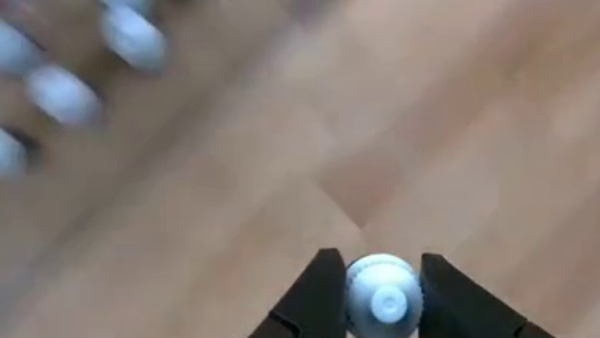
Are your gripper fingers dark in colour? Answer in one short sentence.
Yes, your gripper fingers are black.
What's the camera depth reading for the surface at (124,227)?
Approx. 0.245 metres
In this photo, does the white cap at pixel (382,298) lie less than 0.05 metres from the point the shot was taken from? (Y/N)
N
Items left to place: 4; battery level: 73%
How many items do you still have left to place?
4 items
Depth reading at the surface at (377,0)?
Approx. 0.263 metres
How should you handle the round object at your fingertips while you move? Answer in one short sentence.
Keep a steady, gentle grip and move smoothly so it doesn't slip.
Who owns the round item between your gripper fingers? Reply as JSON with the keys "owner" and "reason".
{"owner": null, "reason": "The photo doesn't show who owns it, so I can't tell."}
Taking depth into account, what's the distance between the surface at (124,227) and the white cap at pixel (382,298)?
Approx. 0.177 metres
